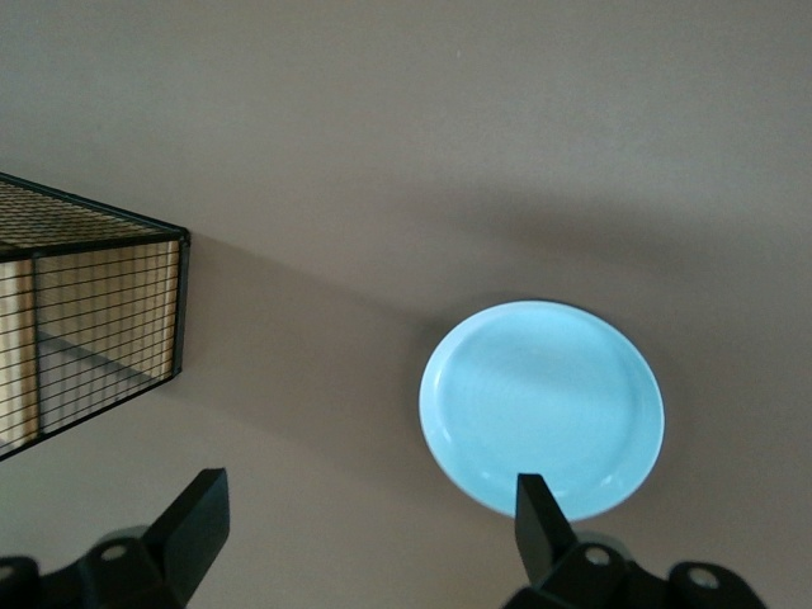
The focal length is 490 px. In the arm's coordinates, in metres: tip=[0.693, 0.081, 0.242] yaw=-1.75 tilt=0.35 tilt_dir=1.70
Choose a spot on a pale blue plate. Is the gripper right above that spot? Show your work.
Pale blue plate: at (534, 387)
Going straight down, the gripper lands at: (491, 319)
Gap right in the picture ≈ 0.035 m
Gap up in the picture ≈ -0.056 m
Picture right, in the arm's axes = (cos(yaw), sin(yaw)) = (cos(-1.75), sin(-1.75)) = (-0.178, -0.984)
Picture up, in the arm's axes = (-sin(yaw), cos(yaw)) = (0.984, -0.178)
Move = gap right × picture right + gap up × picture up = 0.035 × (-0.178, -0.984) + (-0.056) × (0.984, -0.178) = (-0.061, -0.024) m
New position = tip + move = (0.693, 0.081) + (-0.061, -0.024) = (0.632, 0.057) m
Length of the move = √((-0.061)² + (-0.024)²) = 0.066 m
Lined up (within 0.02 m)? 0.066 ≥ 0.02, so no
